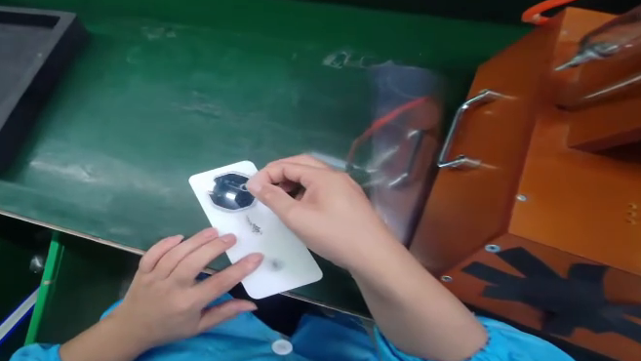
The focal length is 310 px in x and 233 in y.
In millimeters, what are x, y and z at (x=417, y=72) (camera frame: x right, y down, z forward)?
(110, -180, 465)

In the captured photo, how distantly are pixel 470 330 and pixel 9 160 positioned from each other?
1.446ft

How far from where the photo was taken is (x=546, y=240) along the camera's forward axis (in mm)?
285

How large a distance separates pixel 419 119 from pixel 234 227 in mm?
330

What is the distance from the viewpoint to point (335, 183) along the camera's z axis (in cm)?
26.1

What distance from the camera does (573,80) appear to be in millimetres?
348

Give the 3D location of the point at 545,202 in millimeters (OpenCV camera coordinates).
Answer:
(138, 18, 298)

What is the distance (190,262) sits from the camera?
274 mm

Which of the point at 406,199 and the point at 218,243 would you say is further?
the point at 406,199

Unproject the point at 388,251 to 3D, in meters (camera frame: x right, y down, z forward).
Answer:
(0.039, 0.062, 0.251)

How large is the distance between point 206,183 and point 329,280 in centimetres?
16.7

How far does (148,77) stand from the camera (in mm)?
341

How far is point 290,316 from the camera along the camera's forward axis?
41.4cm

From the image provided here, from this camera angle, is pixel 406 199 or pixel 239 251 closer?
pixel 239 251

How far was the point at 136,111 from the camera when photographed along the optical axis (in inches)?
12.56

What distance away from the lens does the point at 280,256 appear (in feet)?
1.060

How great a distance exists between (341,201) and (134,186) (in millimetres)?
201

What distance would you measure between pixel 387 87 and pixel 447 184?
172mm

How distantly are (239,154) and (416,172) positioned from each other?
0.200 m

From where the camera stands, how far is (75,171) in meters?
0.272
